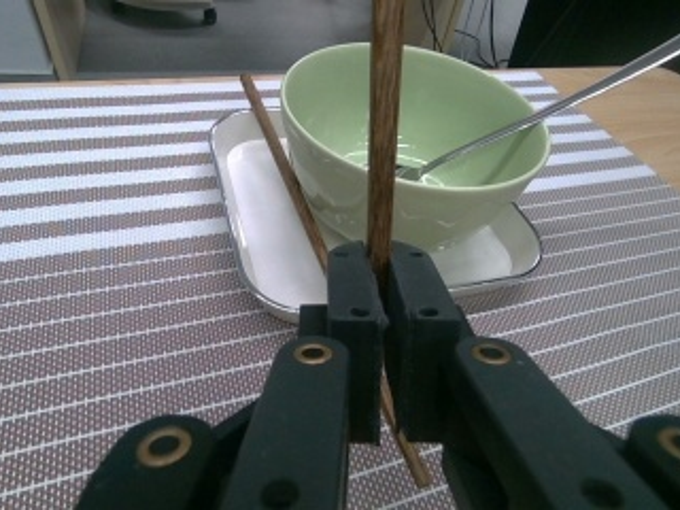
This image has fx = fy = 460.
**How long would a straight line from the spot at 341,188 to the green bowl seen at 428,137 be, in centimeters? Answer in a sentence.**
Measured point to point, the spot at 341,188 and the green bowl seen at 428,137 are 10.0cm apart.

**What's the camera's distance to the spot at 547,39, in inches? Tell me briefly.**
The depth of the spot at 547,39 is 50.7in.

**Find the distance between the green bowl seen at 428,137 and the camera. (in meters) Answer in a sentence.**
The camera is separated from the green bowl seen at 428,137 by 0.263m.

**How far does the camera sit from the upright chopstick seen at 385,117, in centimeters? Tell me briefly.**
The upright chopstick seen at 385,117 sits 9.0cm from the camera.

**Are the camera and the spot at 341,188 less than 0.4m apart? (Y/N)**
Y

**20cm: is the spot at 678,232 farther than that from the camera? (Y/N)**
Y

